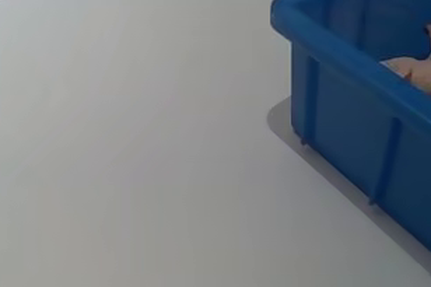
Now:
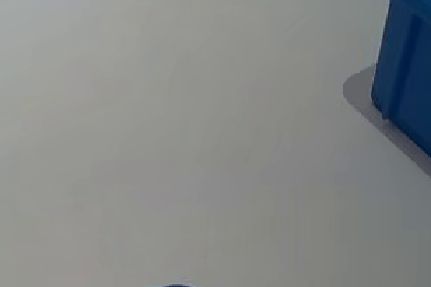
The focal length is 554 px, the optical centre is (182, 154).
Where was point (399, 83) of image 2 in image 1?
[309, 112]
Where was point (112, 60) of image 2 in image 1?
[52, 107]
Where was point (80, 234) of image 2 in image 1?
[23, 277]
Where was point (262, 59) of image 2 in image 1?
[192, 95]
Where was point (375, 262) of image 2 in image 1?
[294, 281]
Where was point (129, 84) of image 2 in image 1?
[68, 129]
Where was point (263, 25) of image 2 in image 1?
[193, 62]
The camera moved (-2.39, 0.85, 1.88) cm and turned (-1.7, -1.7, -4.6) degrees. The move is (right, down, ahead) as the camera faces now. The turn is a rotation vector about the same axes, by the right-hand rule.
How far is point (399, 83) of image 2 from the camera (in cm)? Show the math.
In image 1: (309, 112)
Lens distortion: small
With the camera's turn undone = (309, 112) rotated by (1.7, 1.7, 4.6) degrees = (330, 106)
Shift in x = 330 - 399 = -69 px
Pixels from centre = 330 - 182 = 148 px
Depth = (focal length * move right - pixels from centre * move ahead) / shift = (554 * (-2.39) - 148 * 1.88) / (-69) = (-1324.06 - 278.24) / (-69) = -1602.3 / (-69) = 23.2 cm
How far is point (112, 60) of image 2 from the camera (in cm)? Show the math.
In image 1: (52, 107)
Lens distortion: small
With the camera's turn undone = (52, 107) rotated by (1.7, 1.7, 4.6) degrees = (74, 81)
Shift in x = 74 - 112 = -38 px
Pixels from centre = 74 - 182 = -108 px
Depth = (focal length * move right - pixels from centre * move ahead) / shift = (554 * (-2.39) - (-108) * 1.88) / (-38) = (-1324.06 - (-203.04)) / (-38) = -1121.02 / (-38) = 29.5 cm
